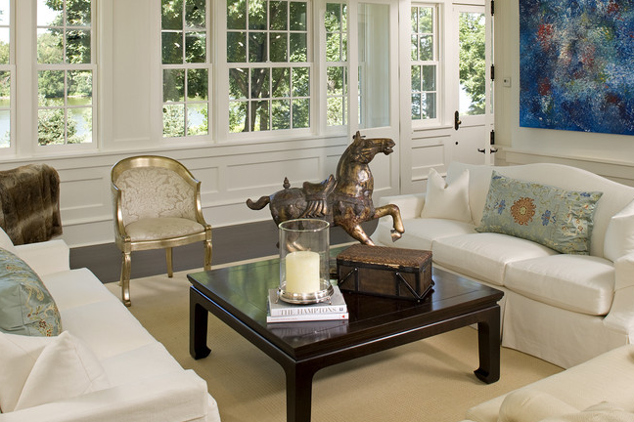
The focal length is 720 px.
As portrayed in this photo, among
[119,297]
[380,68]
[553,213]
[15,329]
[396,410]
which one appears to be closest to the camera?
[15,329]

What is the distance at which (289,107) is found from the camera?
7.53 metres

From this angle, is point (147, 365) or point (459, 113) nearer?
point (147, 365)

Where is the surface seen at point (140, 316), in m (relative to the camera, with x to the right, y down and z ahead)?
(-1.08, 0.65, 4.49)

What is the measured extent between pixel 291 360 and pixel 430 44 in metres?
6.26

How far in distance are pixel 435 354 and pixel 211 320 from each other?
4.52 feet

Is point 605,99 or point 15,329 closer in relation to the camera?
point 15,329

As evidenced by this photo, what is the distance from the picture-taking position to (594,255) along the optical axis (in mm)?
4018

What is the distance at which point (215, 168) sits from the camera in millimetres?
7011

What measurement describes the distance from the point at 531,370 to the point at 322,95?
458cm

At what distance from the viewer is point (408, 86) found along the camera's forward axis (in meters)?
7.86

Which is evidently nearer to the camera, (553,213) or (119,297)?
(553,213)

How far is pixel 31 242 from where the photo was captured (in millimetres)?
4957

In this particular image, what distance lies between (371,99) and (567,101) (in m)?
2.59

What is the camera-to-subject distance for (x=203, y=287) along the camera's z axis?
11.8ft

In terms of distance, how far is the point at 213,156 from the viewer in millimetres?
6973

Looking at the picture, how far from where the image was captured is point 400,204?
16.4ft

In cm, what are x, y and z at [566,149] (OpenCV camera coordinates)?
(201, -49, 578)

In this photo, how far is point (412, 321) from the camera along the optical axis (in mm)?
3166

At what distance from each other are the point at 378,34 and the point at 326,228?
4988 millimetres

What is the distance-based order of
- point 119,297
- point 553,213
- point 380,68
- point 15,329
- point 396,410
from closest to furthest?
point 15,329
point 396,410
point 553,213
point 119,297
point 380,68

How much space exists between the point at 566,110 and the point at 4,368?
15.5 feet

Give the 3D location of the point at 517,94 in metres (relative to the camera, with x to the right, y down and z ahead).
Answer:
(1.71, -1.00, 6.14)
